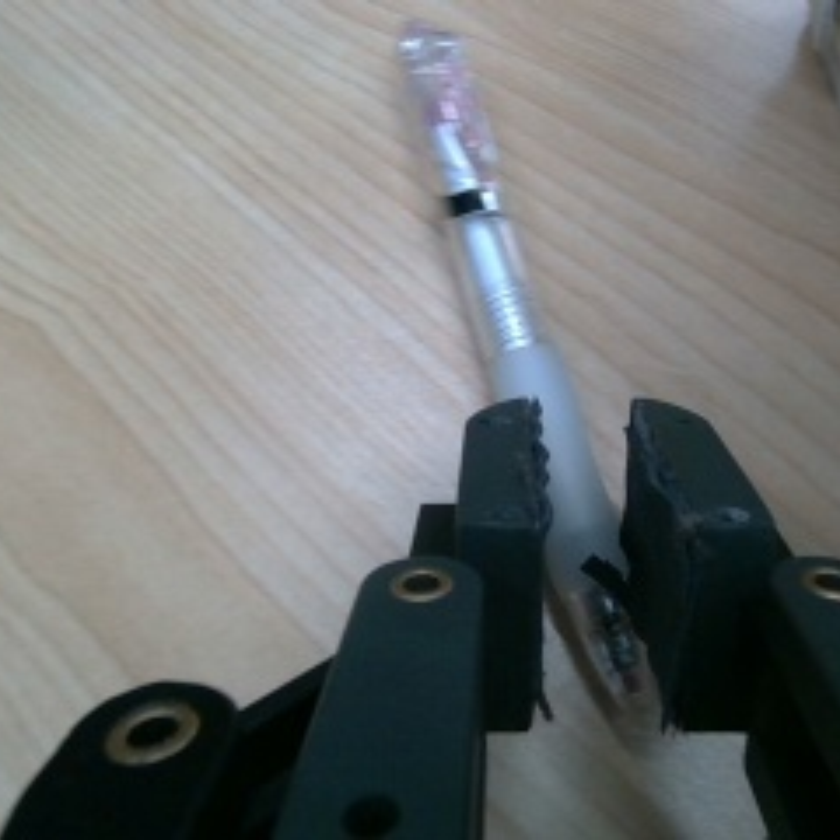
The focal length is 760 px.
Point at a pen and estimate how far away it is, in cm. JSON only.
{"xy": [530, 372], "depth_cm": 11.7}
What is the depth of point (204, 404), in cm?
12.1
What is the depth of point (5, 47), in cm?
16.8
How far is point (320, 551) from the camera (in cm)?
10.9
